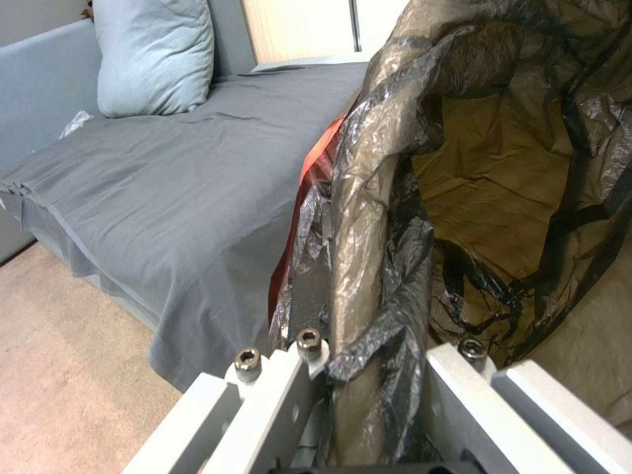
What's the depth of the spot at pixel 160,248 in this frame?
Roughly 45.9 centimeters
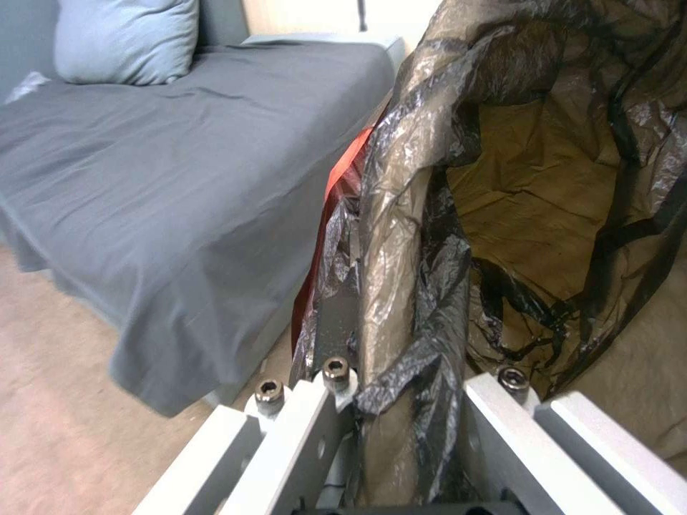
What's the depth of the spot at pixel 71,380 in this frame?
Roughly 65.6 centimeters
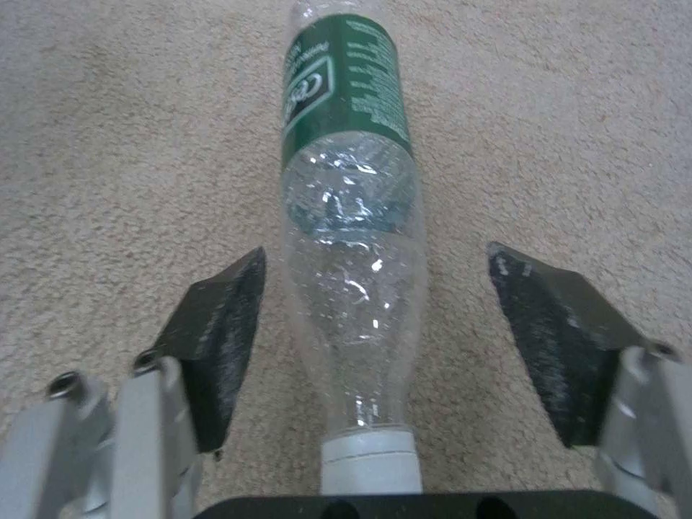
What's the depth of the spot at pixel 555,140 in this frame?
Roughly 21.0 centimeters
